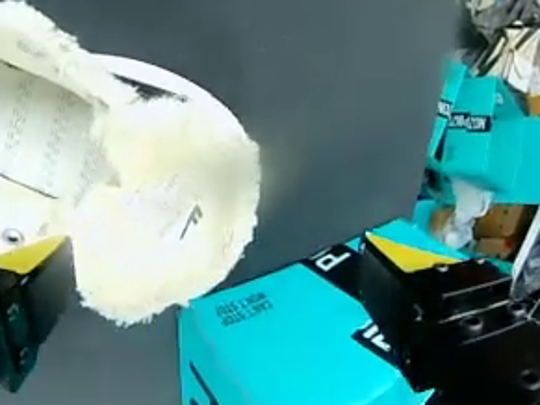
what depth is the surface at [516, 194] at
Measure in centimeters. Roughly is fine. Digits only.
145
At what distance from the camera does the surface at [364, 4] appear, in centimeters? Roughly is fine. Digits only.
28
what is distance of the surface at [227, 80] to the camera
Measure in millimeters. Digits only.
245
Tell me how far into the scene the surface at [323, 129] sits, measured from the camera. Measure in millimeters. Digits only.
320
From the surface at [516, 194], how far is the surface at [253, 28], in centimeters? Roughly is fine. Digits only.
162
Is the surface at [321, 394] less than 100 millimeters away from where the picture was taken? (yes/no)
No.
